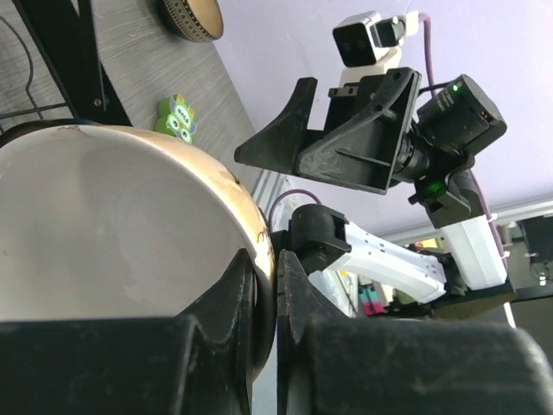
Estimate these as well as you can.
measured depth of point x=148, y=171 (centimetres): 14.7
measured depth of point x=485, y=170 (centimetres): 75.0
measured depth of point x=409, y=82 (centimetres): 29.5
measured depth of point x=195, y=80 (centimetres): 57.2
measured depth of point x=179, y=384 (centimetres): 3.1
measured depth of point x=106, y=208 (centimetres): 15.9
